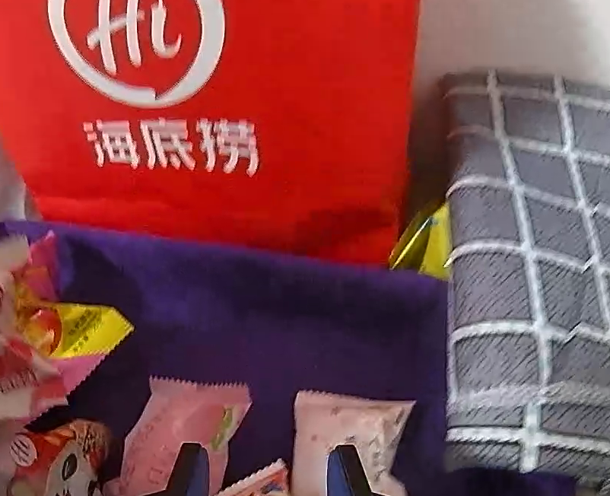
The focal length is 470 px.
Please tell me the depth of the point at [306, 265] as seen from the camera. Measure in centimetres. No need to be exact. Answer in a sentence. It's about 23 centimeters away.
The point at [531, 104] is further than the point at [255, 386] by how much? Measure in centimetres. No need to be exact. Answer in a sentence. Depth difference is 3 centimeters.
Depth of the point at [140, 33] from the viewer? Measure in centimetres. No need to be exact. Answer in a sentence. The camera is 18 centimeters from the point at [140, 33].
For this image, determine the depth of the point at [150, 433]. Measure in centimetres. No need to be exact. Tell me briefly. Depth: 18 centimeters.
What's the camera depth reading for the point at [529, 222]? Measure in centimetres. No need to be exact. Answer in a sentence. The point at [529, 222] sits about 20 centimeters away.
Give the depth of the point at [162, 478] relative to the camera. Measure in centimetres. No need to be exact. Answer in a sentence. It's about 16 centimeters away.
